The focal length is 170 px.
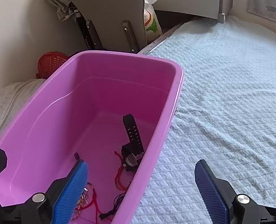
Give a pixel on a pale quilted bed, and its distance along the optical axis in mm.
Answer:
[253,127], 399 mm

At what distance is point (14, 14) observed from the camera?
0.76 m

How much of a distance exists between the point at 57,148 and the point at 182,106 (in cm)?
34.7

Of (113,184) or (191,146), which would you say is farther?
(191,146)

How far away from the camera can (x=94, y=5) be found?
716 mm

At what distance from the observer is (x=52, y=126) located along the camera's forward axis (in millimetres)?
344

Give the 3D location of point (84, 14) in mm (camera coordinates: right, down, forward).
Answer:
(-300, -546, 824)

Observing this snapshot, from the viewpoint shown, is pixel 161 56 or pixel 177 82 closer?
pixel 177 82

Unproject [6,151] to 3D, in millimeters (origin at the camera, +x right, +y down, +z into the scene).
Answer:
(-233, 65, 237)

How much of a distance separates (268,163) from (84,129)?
0.49m

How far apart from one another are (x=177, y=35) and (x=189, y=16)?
276mm

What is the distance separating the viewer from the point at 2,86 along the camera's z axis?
88.0 centimetres

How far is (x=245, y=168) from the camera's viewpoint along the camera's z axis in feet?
1.09

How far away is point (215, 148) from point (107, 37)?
0.80 meters

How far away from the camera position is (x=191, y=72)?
1.870 ft

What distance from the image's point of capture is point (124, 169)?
0.38 m

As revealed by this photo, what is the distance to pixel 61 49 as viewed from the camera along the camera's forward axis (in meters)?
1.17

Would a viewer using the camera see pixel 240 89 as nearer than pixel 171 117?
No
